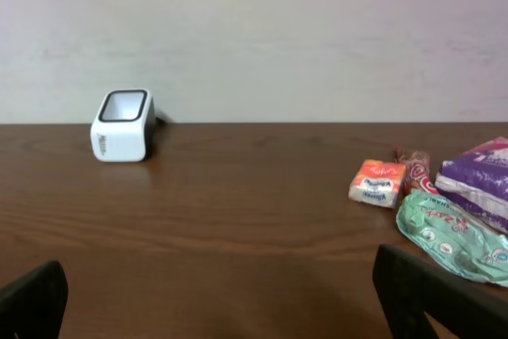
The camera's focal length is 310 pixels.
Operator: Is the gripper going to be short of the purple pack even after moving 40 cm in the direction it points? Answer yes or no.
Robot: No.
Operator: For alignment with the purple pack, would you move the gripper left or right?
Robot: Right.
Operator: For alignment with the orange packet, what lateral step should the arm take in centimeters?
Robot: 19.5 cm to the right.
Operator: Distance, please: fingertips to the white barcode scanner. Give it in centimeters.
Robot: 41.7 cm.
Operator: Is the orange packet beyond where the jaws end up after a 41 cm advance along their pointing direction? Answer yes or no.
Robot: No.
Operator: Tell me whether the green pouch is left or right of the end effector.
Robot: Right.
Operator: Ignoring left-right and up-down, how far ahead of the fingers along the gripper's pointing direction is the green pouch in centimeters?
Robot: 15.6 cm.
